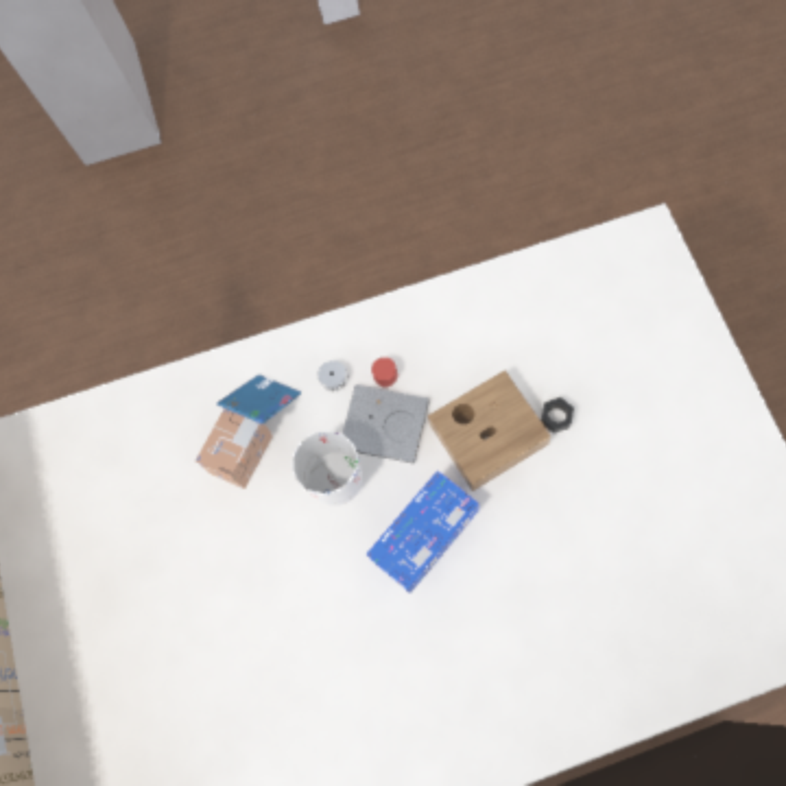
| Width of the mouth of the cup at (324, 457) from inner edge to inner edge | 7.4 cm |
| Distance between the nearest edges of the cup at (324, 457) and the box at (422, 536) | 6.3 cm |
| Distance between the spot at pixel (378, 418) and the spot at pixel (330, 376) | 8.4 cm |
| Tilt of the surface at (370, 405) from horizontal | 2° |
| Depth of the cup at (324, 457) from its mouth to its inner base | 7.7 cm |
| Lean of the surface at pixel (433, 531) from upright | 89° |
